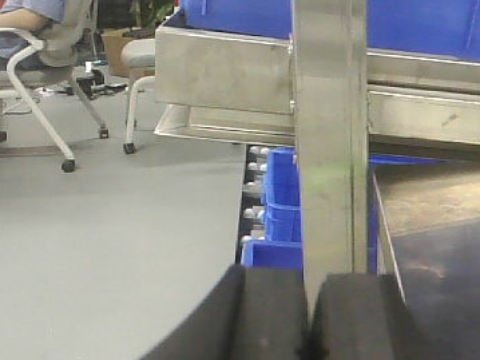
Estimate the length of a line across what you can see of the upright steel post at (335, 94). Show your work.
True size ≈ 6.5 cm
Edge pixels: (293, 95), (366, 94)
Size in the image = sqrt((366 - 293)^2 + (95 - 94)^2) = 73 px
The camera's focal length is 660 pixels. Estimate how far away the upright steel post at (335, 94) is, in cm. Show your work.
Depth = focal length * true size / size in the image = 660 * 6.5 / 73 = 58.8 cm
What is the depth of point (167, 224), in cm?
208.1
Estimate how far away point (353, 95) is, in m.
0.578
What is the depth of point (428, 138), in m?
0.606
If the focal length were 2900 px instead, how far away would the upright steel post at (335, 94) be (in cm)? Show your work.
Depth = focal length * true size / size in the image = 2900 * 6.5 / 73 = 258.2 cm
